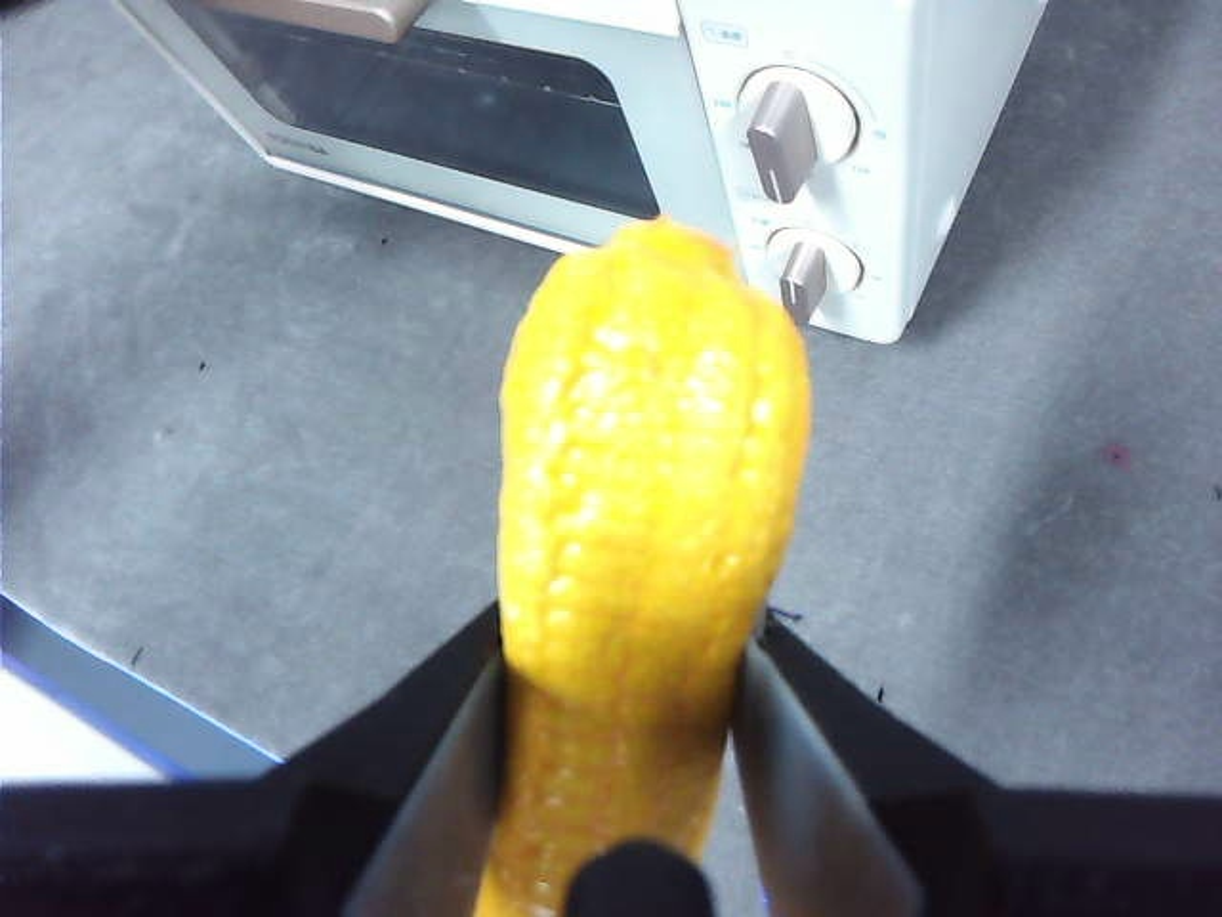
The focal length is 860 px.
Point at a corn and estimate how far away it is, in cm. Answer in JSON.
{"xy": [646, 514], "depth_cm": 9.6}
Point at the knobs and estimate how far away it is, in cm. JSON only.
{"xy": [783, 136], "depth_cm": 24.0}
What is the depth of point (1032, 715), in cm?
31.8
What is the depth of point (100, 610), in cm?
44.2
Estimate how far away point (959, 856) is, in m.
0.06
